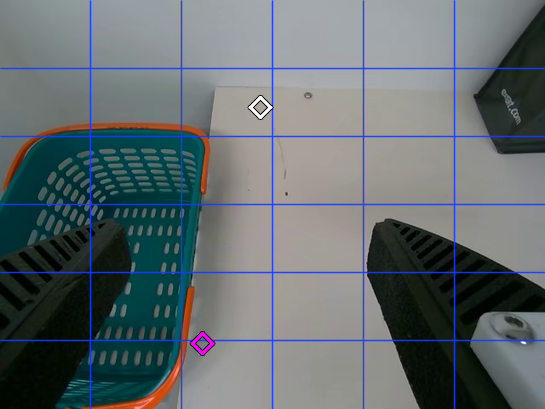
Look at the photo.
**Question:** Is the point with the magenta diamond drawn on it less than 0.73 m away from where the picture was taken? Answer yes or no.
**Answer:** Yes.

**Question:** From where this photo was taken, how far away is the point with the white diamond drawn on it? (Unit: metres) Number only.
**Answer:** 0.60

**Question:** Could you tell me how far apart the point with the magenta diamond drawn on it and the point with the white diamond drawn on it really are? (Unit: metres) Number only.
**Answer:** 0.40

